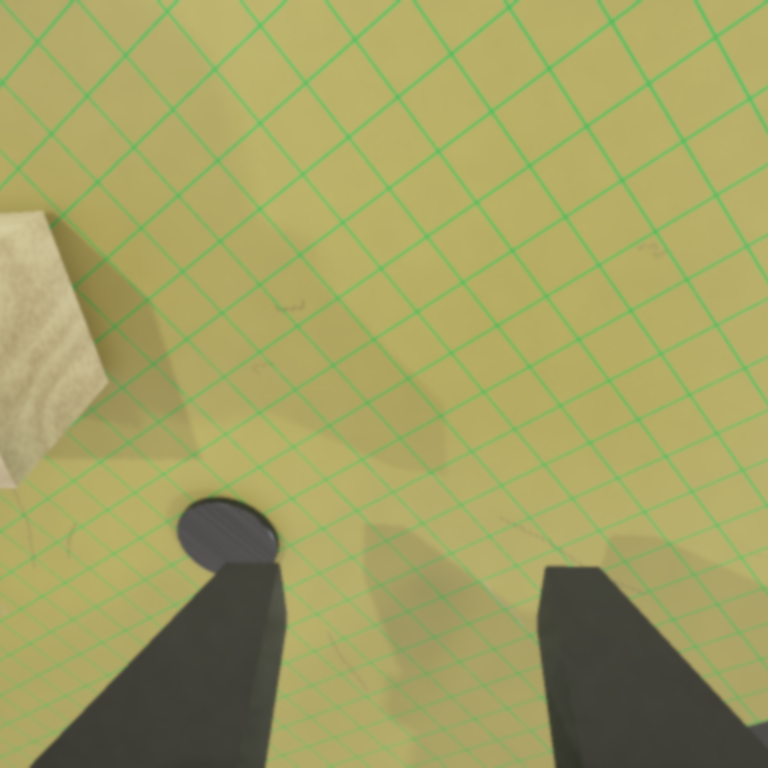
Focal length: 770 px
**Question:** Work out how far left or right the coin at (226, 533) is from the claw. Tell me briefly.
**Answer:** My estimate is 3.3 centimeters left.

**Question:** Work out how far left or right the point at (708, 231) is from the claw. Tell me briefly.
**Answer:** My estimate is 3.6 centimeters right.

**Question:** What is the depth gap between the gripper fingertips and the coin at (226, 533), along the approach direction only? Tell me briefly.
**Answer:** 2.3 centimeters along the approach axis.

